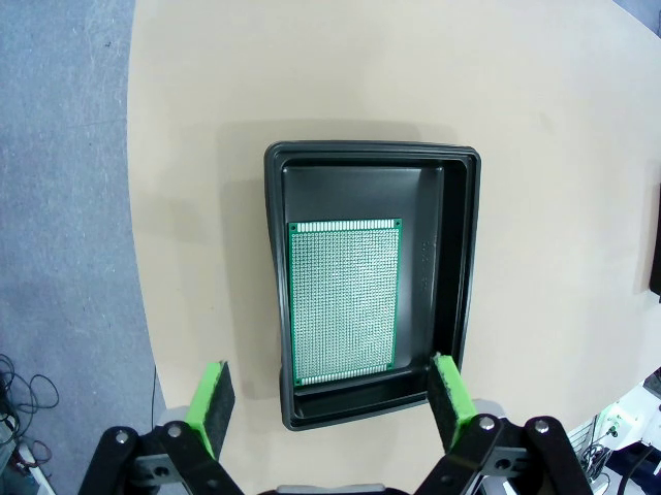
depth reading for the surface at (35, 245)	36 in
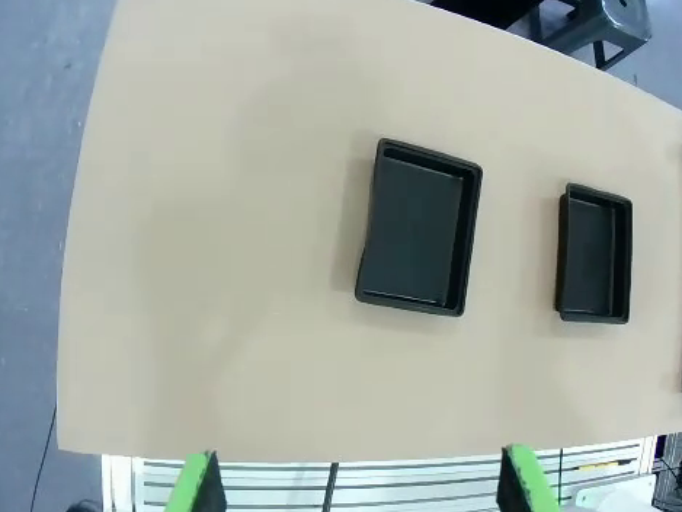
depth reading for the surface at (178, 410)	21 in
